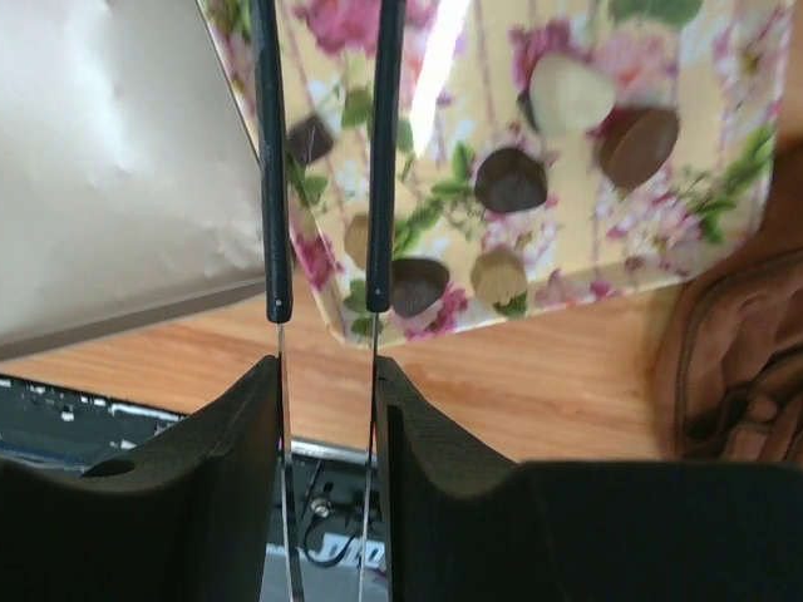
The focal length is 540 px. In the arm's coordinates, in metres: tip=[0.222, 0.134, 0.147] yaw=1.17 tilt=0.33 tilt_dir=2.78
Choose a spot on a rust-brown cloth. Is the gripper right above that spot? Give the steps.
Rust-brown cloth: at (771, 370)
Spot straight below the gripper: (342, 201)
Gap right in the image ~ 0.241 m
Gap up in the image ~ -0.097 m
Image right, in the arm's axes = (cos(yaw), sin(yaw)) = (cos(1.17), sin(1.17)) = (0.390, 0.921)
Image up, in the arm's axes = (-sin(yaw), cos(yaw)) = (-0.921, 0.390)
Move = gap right * image right + gap up * image up = 0.241 * (0.390, 0.921) + (-0.097) * (-0.921, 0.390) = (0.183, 0.184) m
Target = tip + move = (0.222, 0.134) + (0.183, 0.184) = (0.405, 0.318) m
Distance to move = sqrt(0.183**2 + 0.184**2) = 0.260 m
Lined up (within 0.02 m)? 0.260 >= 0.02, so no
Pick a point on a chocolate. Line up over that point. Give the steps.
Chocolate: at (512, 176)
Spot straight below the gripper: (342, 201)
Gap right in the image ~ 0.075 m
Gap up in the image ~ 0.018 m
Image right, in the arm's axes = (cos(yaw), sin(yaw)) = (cos(1.17), sin(1.17)) = (0.390, 0.921)
Image up, in the arm's axes = (-sin(yaw), cos(yaw)) = (-0.921, 0.390)
Move = gap right * image right + gap up * image up = 0.075 * (0.390, 0.921) + 0.018 * (-0.921, 0.390) = (0.013, 0.076) m
Target = tip + move = (0.222, 0.134) + (0.013, 0.076) = (0.235, 0.210) m
Distance to move = sqrt(0.013**2 + 0.076**2) = 0.077 m
Lined up before moving (within 0.02 m)? 0.077 >= 0.02, so no
